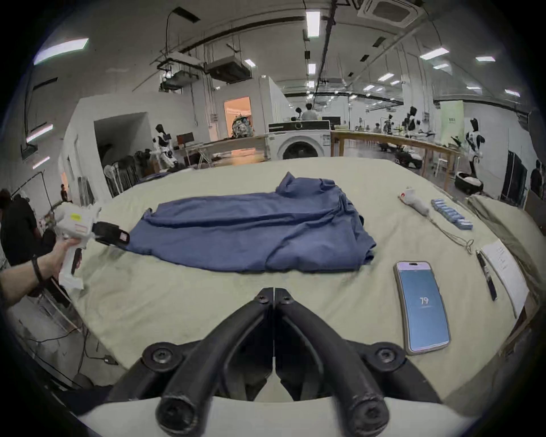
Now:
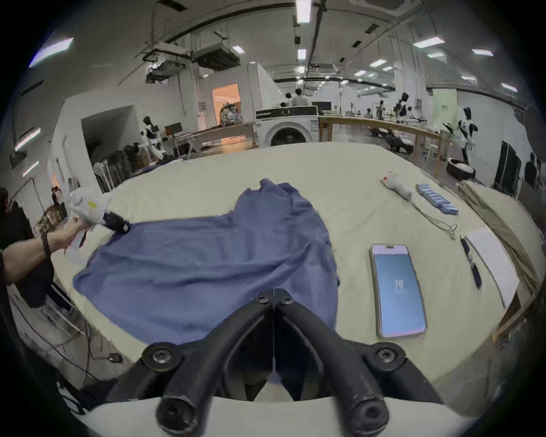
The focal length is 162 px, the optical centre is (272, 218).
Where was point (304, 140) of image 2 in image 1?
[317, 154]
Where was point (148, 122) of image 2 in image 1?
[160, 129]
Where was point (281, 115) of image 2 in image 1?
[293, 128]
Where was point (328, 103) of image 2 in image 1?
[338, 118]
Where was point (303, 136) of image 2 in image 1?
[315, 151]
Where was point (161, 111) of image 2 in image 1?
[174, 120]
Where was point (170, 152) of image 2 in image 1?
[181, 161]
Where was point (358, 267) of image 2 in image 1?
[385, 284]
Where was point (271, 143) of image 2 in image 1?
[283, 157]
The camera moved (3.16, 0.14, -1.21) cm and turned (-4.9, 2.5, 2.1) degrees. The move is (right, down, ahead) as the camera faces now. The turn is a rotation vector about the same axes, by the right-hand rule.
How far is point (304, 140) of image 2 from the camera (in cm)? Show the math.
Same point in image 1: (317, 154)
Lens distortion: too large to triangulate
Estimated depth ≈ 144.8 cm
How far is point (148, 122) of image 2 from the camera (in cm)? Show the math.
Same point in image 1: (160, 129)
Lens distortion: too large to triangulate
Estimated depth ≈ 264.5 cm
